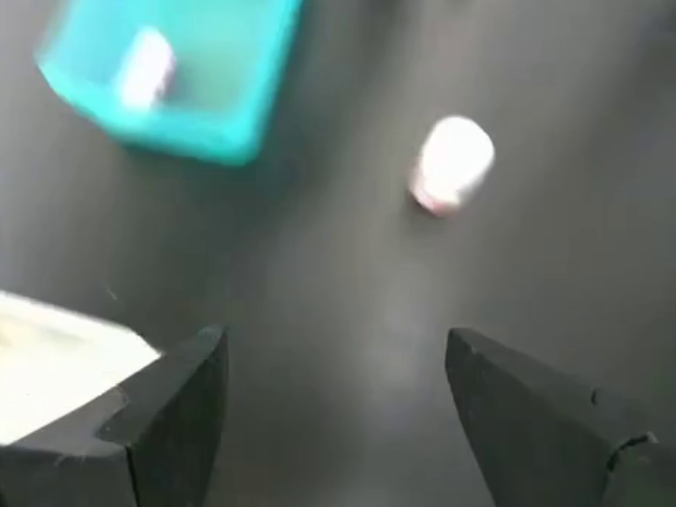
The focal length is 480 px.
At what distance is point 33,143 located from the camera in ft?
1.04

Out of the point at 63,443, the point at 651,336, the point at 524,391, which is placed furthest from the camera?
the point at 651,336

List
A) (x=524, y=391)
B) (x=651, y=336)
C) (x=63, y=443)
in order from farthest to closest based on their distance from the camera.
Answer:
(x=651, y=336)
(x=524, y=391)
(x=63, y=443)

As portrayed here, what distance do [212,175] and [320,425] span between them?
0.17 m

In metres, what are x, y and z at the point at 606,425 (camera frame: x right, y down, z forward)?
(0.035, 0.023, 0.065)

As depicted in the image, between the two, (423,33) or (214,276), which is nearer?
(214,276)

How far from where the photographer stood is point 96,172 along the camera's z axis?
31.6 centimetres

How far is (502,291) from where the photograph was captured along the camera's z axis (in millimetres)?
312

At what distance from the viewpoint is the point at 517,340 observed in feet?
1.00

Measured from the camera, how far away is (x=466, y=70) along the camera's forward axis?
0.35m

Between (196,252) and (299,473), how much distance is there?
0.488ft

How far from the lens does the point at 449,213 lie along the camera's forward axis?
323 millimetres

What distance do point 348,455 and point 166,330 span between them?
5.26 inches

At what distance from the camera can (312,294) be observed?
0.30m

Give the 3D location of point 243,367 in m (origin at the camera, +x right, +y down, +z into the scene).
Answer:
(-0.058, 0.070, 0.290)

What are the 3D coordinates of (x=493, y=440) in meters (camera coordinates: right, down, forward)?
(0.027, 0.033, 0.088)

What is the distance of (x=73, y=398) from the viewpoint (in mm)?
276

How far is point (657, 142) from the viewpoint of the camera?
13.63 inches

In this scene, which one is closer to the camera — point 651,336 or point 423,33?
point 651,336

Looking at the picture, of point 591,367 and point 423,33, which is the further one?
point 423,33

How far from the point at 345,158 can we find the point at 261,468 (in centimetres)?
20.3

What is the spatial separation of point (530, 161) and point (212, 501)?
0.29 m

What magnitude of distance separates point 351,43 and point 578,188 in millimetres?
185
